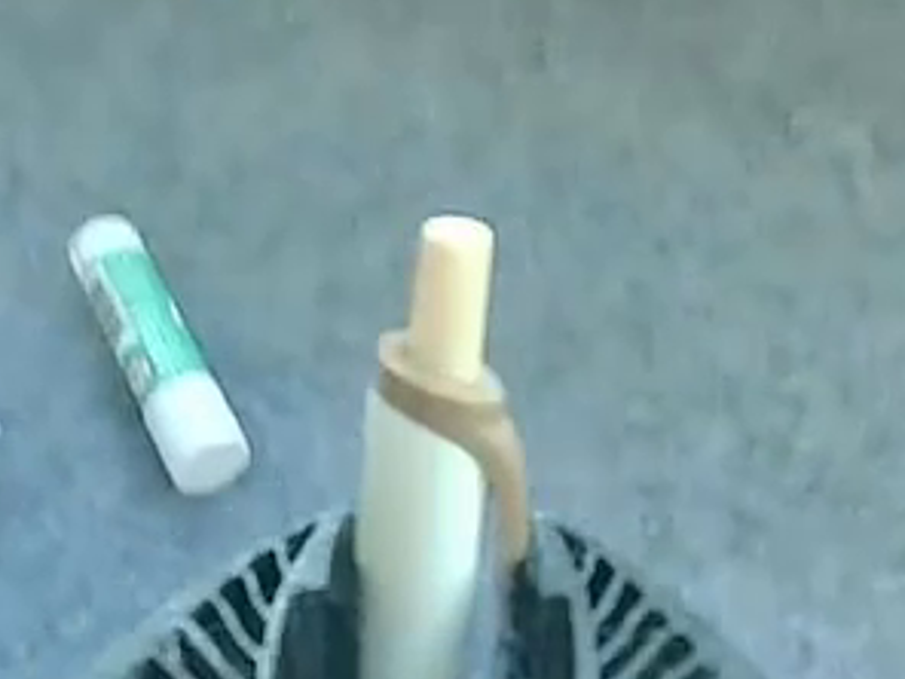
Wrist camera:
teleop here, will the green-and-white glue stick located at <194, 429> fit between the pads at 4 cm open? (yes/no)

Yes.

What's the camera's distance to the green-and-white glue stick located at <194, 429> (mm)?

334 mm.

